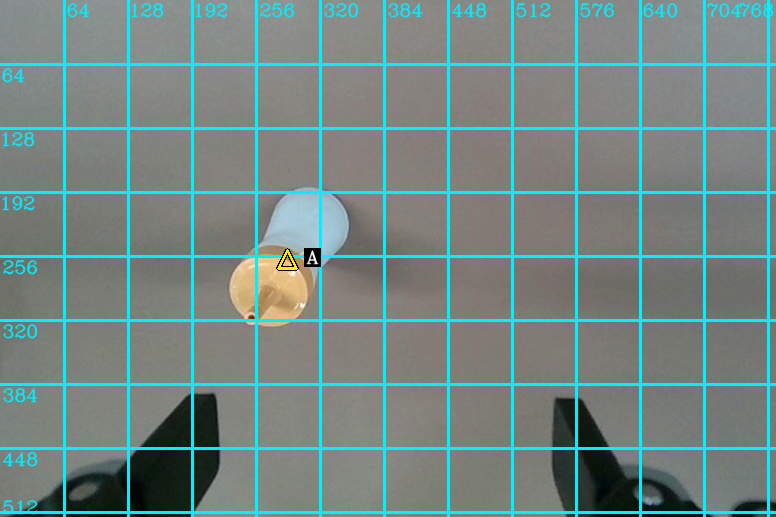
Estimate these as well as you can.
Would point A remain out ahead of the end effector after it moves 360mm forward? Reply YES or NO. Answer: NO
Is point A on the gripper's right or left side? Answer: Left
